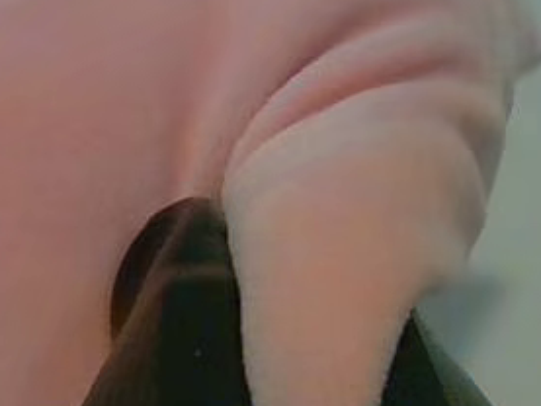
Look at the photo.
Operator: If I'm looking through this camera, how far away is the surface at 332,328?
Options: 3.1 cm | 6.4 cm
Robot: 6.4 cm
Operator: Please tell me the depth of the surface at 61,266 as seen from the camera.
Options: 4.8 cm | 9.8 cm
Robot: 9.8 cm
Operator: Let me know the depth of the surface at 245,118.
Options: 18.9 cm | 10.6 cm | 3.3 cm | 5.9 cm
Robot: 10.6 cm
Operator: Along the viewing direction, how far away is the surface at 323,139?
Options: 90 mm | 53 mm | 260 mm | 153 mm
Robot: 90 mm
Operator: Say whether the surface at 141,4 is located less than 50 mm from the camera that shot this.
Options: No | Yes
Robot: No
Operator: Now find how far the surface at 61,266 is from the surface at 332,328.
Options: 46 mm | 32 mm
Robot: 46 mm
